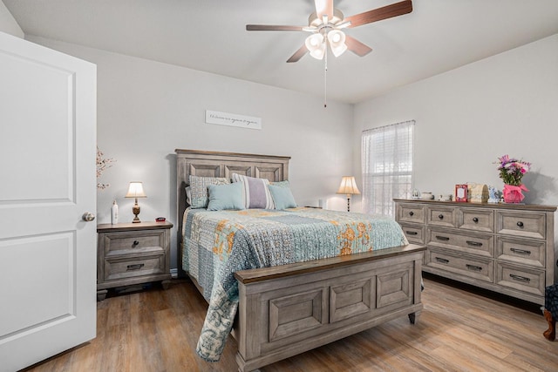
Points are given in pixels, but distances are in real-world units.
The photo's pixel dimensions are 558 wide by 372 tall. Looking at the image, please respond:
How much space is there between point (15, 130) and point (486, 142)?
4.44 meters

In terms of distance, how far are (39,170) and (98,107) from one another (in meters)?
1.68

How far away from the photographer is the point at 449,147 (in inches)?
147

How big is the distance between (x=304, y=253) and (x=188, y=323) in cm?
120

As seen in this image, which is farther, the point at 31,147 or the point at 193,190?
the point at 193,190

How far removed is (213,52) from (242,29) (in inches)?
25.2

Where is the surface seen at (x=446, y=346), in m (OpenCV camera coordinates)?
(1.20, 1.15, 1.98)

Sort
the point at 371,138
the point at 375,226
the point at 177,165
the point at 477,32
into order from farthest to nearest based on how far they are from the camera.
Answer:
the point at 371,138 > the point at 177,165 > the point at 477,32 > the point at 375,226

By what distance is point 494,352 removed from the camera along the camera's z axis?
6.25ft

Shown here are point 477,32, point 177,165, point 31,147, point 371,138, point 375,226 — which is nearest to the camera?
point 31,147

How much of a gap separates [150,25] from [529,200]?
4.30 metres

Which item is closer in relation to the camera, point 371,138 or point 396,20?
point 396,20

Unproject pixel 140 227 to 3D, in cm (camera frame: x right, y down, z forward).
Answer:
(-145, 44, 291)

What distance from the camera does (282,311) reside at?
170 cm

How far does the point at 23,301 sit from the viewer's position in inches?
66.5

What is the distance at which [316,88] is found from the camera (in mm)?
4406

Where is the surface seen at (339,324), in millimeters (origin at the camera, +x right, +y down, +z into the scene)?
(421, 963, 1921)

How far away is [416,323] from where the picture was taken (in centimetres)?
232

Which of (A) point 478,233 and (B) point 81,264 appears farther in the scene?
(A) point 478,233

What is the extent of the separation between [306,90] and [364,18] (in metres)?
2.50

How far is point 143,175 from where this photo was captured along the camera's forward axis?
3.39 m

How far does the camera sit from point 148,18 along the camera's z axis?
2547mm

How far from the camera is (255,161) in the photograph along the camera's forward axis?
400cm
